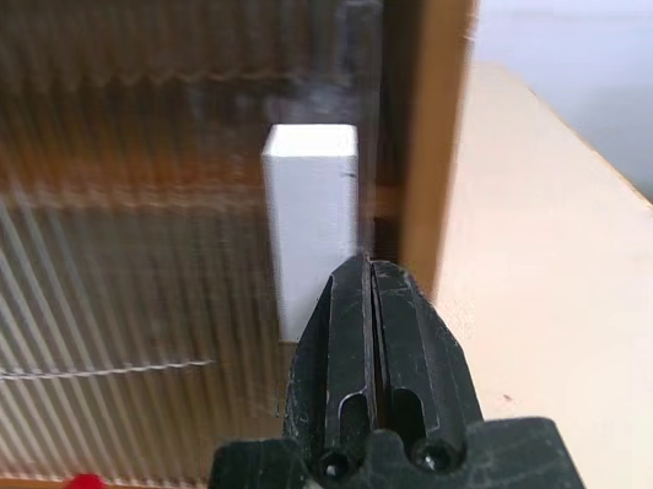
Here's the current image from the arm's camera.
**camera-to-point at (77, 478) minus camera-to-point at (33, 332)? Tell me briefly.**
That's about 1.7 in.

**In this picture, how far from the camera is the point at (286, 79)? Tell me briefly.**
3.9 in from the camera.

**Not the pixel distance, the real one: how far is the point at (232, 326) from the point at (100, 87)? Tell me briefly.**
They're about 2.8 in apart.

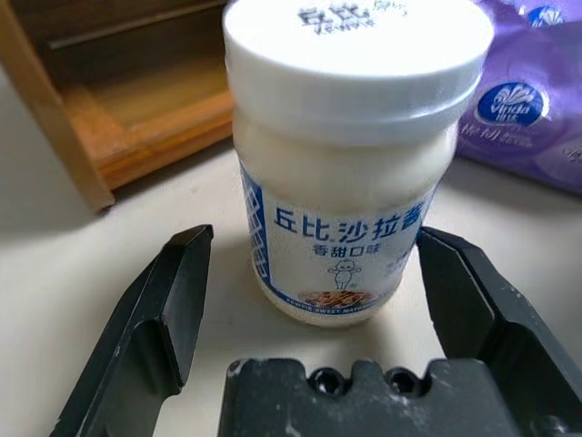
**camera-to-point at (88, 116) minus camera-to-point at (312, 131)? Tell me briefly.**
That's about 3.9 in.

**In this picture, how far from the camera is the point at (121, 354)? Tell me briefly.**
2.5 in from the camera.

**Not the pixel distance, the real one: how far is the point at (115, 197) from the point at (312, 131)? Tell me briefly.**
They're about 5.3 in apart.

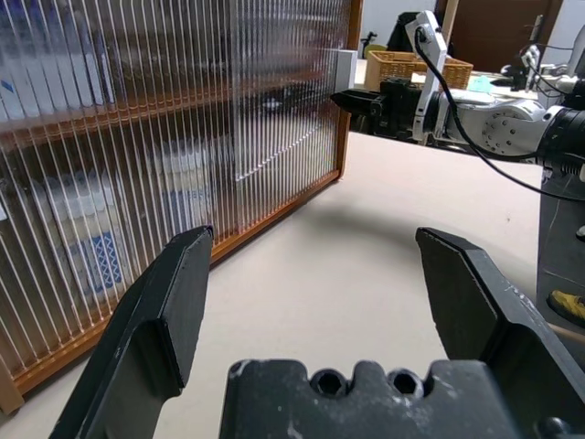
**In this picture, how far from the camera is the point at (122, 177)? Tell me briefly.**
9.9 in from the camera.

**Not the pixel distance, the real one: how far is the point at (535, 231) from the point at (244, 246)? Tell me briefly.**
They're about 13.7 in apart.

